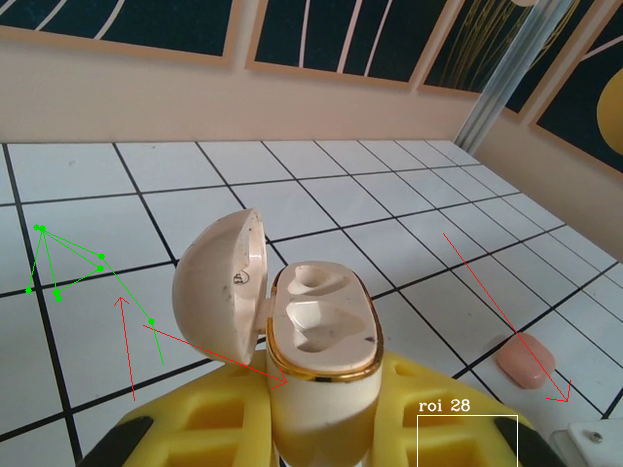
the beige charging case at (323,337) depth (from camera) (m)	0.077
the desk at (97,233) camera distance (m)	0.332
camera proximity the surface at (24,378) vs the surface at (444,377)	surface at (444,377)
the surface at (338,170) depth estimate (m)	0.570
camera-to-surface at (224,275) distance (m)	0.062
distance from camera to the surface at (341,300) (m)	0.083
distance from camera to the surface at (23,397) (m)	0.221
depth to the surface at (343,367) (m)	0.063
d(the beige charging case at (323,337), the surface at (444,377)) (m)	0.024
